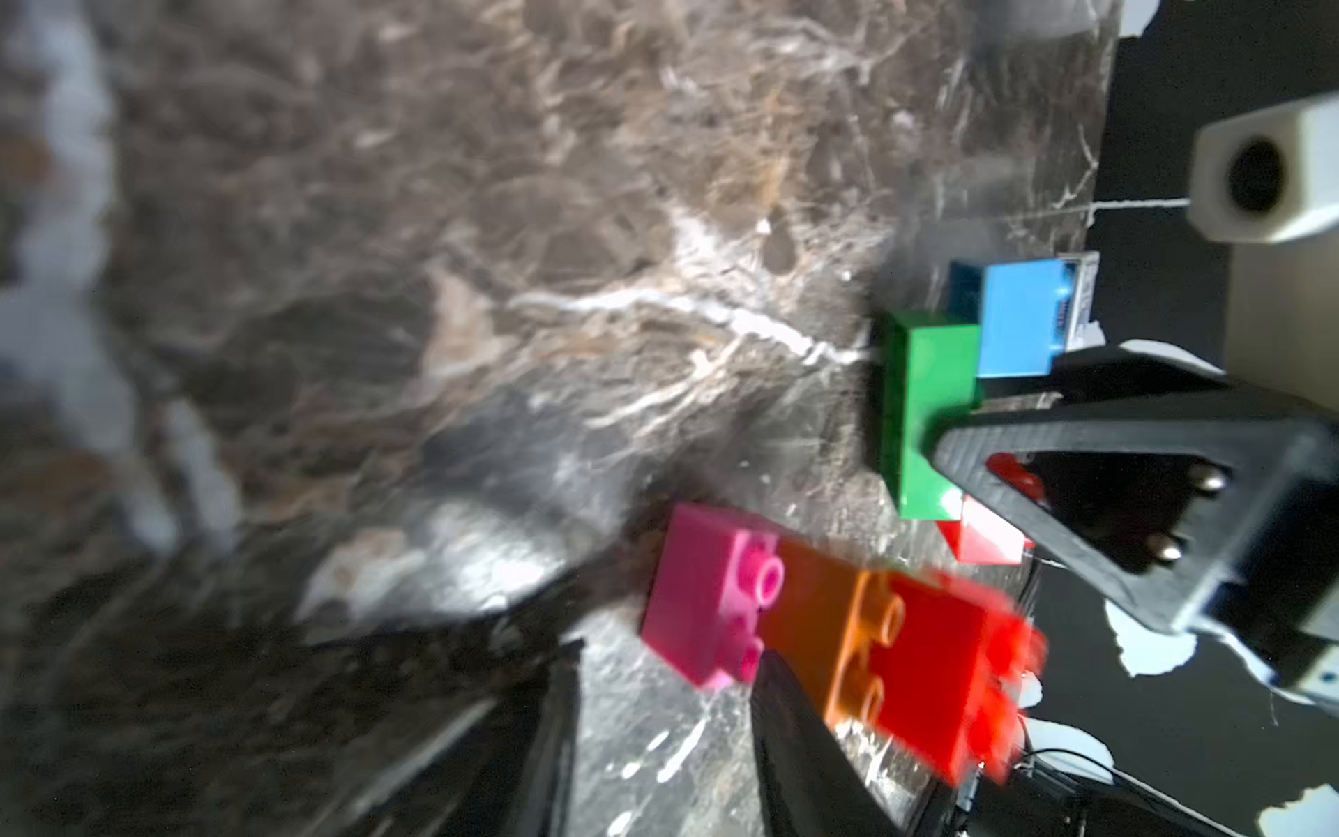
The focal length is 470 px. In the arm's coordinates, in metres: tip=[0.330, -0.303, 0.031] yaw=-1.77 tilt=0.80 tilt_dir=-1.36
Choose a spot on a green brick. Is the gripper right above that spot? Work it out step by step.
Green brick: pixel (932, 356)
Where the gripper would land: (616, 638)
Gap right in the image ≈ 0.105 m
Gap up in the image ≈ 0.055 m
Image right, in the arm's axes = (cos(yaw), sin(yaw)) = (cos(-1.77), sin(-1.77)) = (-0.198, -0.980)
Image up, in the arm's axes = (-sin(yaw), cos(yaw)) = (0.980, -0.198)
Move = gap right × image right + gap up × image up = 0.105 × (-0.198, -0.980) + 0.055 × (0.980, -0.198) = (0.033, -0.114) m
Goal = tip + move = (0.330, -0.303) + (0.033, -0.114) = (0.363, -0.417) m
Length of the move = √(0.033² + (-0.114)²) = 0.119 m
Lined up (within 0.02 m)? 0.119 ≥ 0.02, so no
